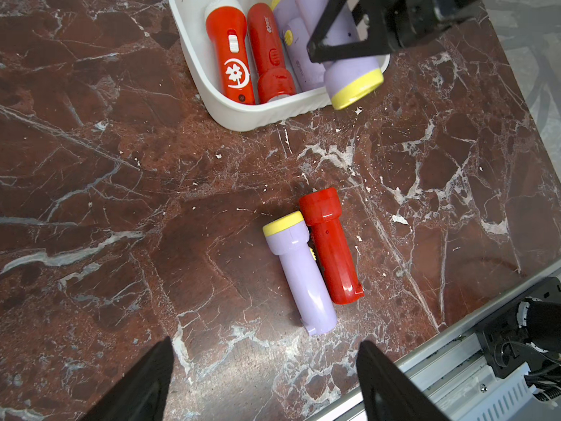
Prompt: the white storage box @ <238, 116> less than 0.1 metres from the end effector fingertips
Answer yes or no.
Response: No.

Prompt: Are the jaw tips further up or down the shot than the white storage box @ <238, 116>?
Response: Down.

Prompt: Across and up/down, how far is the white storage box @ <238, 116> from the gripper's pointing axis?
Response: 0.026 metres left, then 0.061 metres up.

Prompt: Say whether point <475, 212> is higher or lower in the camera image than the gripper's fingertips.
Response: Higher.

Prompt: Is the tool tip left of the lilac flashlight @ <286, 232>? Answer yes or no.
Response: Yes.

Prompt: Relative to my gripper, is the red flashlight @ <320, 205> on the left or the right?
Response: right

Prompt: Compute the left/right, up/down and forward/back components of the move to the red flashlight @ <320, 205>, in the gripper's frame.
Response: 0.062 metres right, then 0.023 metres down, then 0.180 metres forward.

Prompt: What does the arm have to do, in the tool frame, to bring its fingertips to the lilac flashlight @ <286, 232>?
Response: 0.023 metres right, then 0.037 metres down, then 0.150 metres forward.

